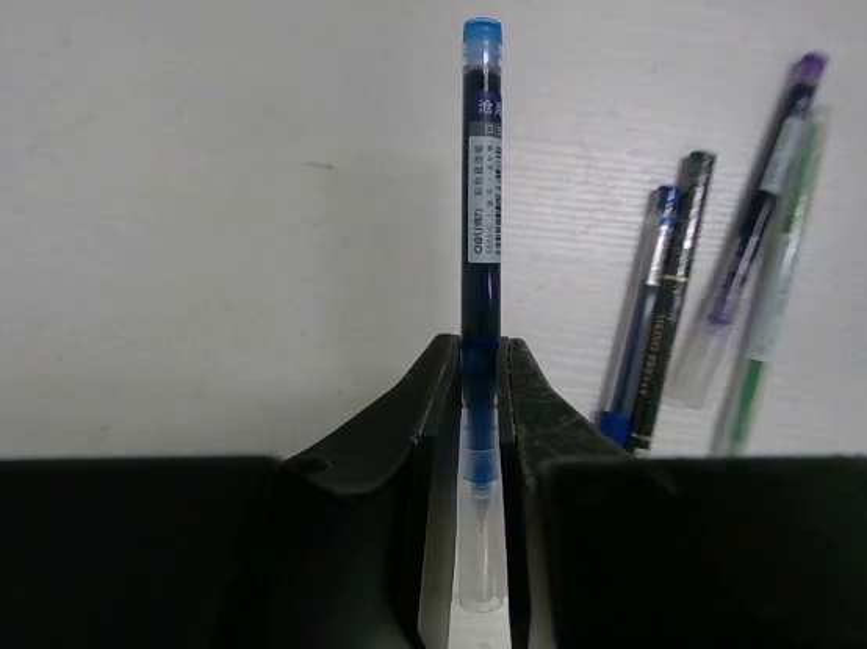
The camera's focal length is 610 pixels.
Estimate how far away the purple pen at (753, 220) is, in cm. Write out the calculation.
Actual size ≈ 14.0 cm
Opposite edges: (684, 401), (819, 53)
Size in pixels = √((819 − 684)² + (401 − 53)²) = 373 px
Distance from the camera = focal length × actual size ÷ size in pixels = 610 × 14.0 ÷ 373 = 22.9 cm
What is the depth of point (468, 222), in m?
0.142
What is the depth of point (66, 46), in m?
0.207
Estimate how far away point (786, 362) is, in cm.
22.7
